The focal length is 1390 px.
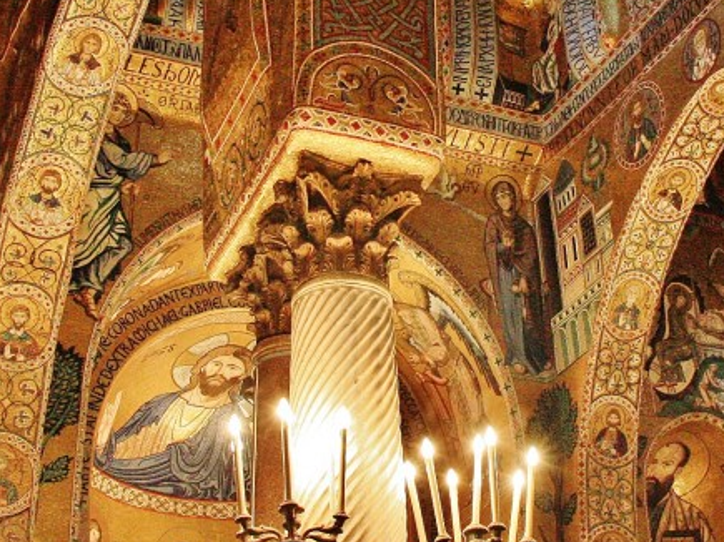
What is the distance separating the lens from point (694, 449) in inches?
529

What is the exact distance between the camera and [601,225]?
458 inches

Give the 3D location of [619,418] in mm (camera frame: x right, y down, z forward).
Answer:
(2134, 1216, 11451)

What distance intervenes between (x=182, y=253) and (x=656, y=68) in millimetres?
4339

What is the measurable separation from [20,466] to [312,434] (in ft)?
15.4

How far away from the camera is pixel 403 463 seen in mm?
5771

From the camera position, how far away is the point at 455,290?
12.2 meters

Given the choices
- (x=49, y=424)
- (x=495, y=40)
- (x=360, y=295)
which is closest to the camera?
(x=360, y=295)

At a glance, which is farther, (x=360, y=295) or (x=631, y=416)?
(x=631, y=416)

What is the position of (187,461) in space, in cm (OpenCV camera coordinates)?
(-181, 198, 1485)

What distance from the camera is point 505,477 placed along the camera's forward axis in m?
11.9

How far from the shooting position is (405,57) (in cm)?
642

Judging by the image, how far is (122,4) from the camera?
9352mm

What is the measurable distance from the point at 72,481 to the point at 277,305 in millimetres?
4795

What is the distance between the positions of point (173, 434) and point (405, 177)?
9.16 m

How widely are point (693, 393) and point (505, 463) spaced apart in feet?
7.51

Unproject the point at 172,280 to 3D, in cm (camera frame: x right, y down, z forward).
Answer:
(-171, 7, 1275)

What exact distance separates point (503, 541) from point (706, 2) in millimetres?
6162

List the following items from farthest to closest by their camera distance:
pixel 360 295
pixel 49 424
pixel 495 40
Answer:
pixel 495 40 → pixel 49 424 → pixel 360 295

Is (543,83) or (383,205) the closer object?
(383,205)

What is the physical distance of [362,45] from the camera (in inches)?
249

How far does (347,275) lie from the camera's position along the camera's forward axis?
600 cm

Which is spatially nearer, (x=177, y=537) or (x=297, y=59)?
(x=297, y=59)
